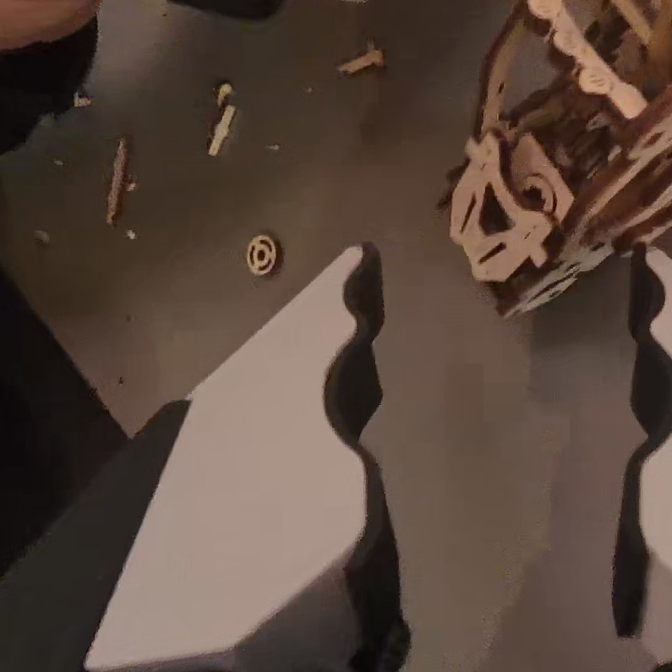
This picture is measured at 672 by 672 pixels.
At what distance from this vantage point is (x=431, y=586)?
0.635 feet

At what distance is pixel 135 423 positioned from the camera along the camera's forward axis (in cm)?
28.1

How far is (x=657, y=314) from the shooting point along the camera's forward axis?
0.327 ft

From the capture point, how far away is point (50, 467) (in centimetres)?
32.1
